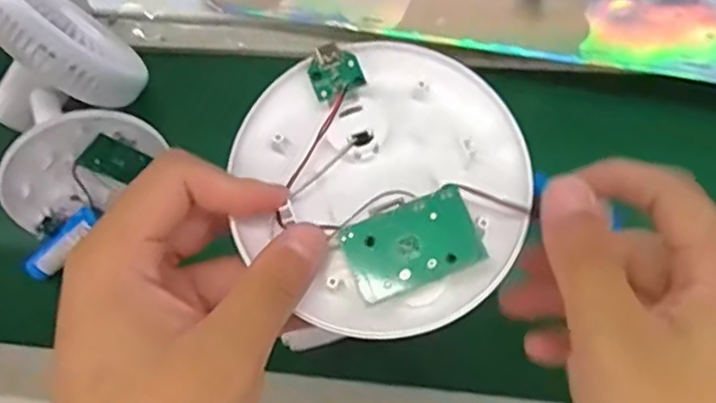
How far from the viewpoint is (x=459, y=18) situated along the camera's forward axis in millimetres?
616

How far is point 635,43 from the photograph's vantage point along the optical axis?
0.57 meters

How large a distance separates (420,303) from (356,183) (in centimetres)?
5.2

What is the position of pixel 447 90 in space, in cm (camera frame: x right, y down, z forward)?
(3.4, -4.2, 26.1)

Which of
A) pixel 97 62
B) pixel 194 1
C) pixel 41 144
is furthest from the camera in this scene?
pixel 194 1

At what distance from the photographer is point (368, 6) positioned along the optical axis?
63.0 cm

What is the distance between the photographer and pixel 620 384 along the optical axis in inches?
8.00

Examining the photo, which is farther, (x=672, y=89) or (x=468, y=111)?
(x=672, y=89)

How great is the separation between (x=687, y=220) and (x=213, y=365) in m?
0.16

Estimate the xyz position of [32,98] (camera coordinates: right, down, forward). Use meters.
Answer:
(-0.262, -0.083, 0.552)

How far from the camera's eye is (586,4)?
613mm

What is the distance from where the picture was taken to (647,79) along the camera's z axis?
21.58 inches

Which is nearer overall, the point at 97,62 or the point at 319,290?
the point at 319,290

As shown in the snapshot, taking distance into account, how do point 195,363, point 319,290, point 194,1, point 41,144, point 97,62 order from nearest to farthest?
point 195,363 < point 319,290 < point 41,144 < point 97,62 < point 194,1

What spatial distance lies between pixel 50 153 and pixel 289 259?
0.899ft

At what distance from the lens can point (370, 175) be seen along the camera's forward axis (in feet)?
0.86

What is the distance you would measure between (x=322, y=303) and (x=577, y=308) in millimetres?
87

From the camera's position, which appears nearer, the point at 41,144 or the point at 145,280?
the point at 145,280

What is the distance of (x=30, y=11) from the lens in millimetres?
496

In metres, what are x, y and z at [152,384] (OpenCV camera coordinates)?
(-0.061, 0.055, 0.205)

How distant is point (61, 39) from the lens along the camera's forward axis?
50.8cm

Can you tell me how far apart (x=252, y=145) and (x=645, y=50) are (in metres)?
0.42

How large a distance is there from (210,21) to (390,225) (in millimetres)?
462
